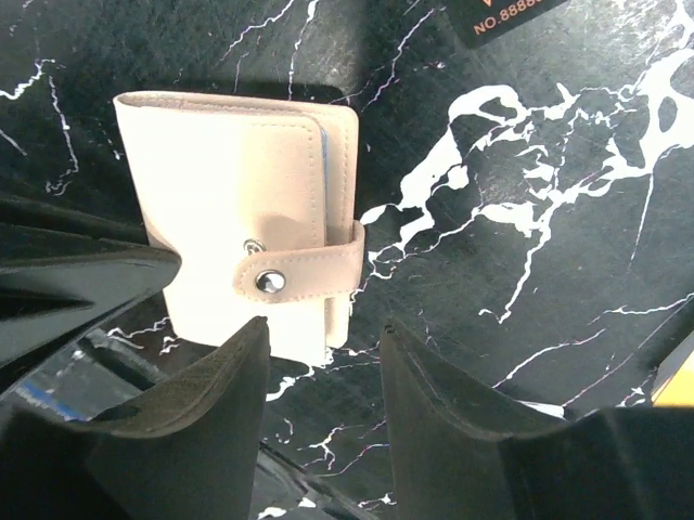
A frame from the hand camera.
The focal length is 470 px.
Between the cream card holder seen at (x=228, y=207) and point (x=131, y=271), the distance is 4.2 cm.
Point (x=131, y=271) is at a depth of 16.5 cm.
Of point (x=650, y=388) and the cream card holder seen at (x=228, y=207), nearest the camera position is the cream card holder seen at (x=228, y=207).
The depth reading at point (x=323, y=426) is 24.9 cm.
